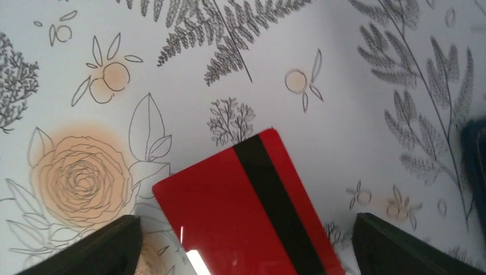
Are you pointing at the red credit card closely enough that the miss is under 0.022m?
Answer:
yes
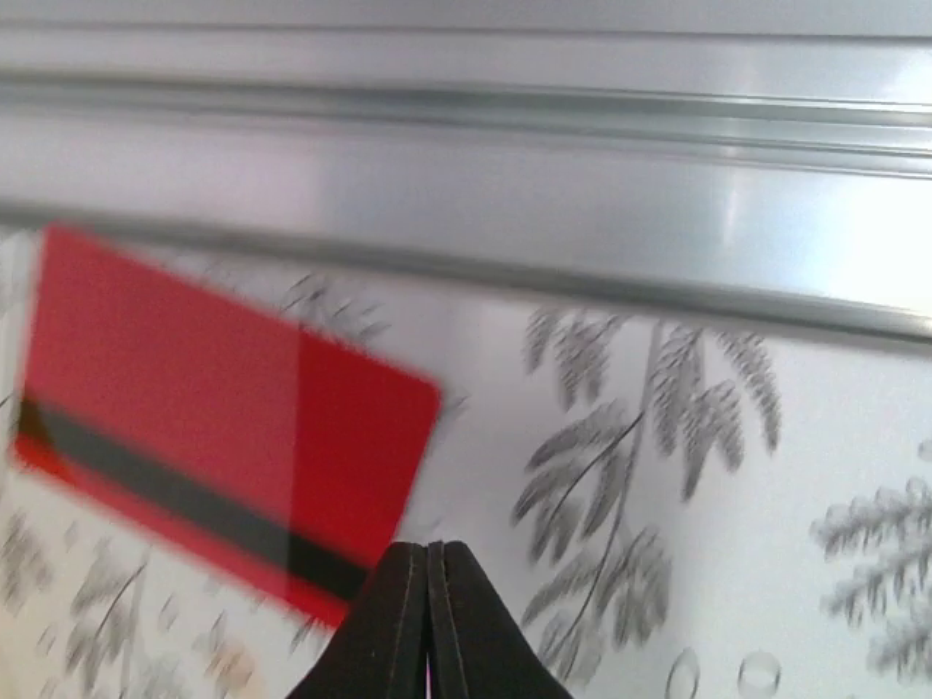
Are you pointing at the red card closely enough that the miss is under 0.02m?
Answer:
no
